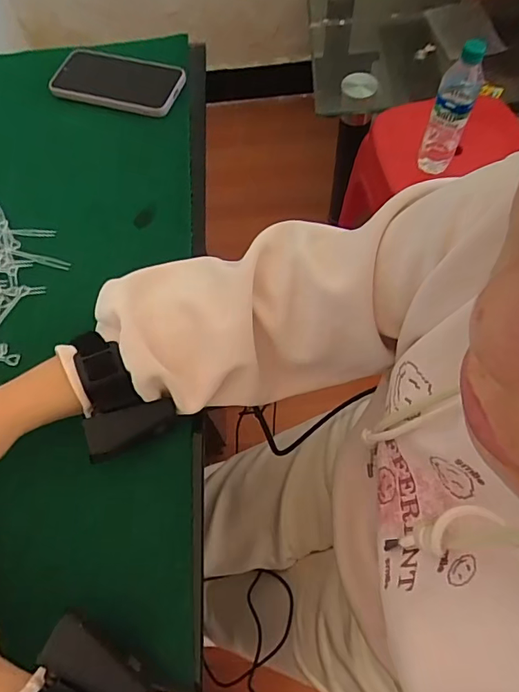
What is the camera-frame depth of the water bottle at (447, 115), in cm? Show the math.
Edges: (479, 39), (425, 173)
Physical span parallel to the image plane ≈ 24.3 cm
Span in pixels = √((479 - 425)² + (173 - 39)²) = 144 px
Focal length ≈ 490 px
Distance from the camera = focal length · physical span / span in pixels = 490 · 24.3 / 144 = 82.7 cm
